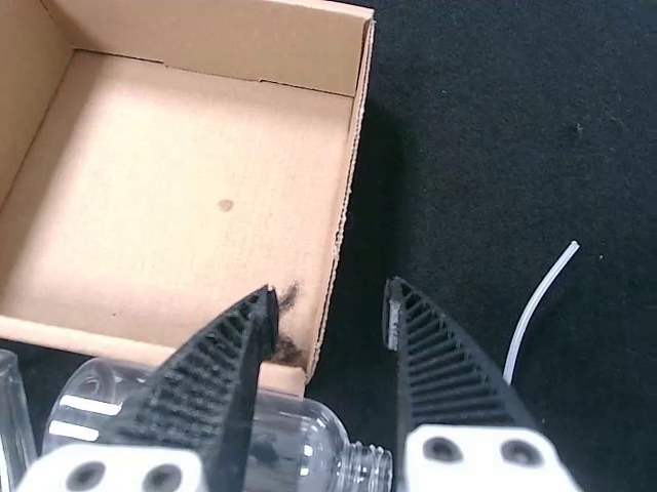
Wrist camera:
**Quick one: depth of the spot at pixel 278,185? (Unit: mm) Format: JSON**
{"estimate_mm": 217}

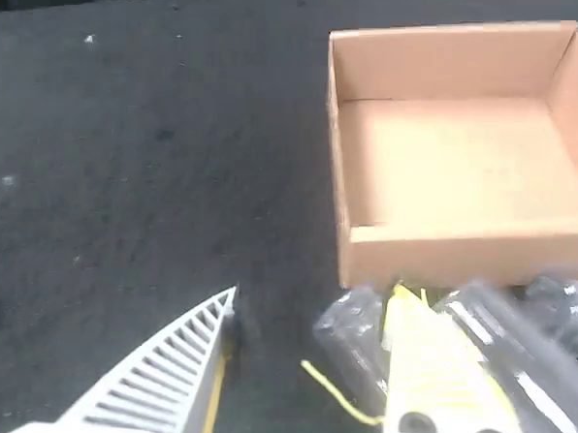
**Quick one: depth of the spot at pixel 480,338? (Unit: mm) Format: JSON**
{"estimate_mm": 182}

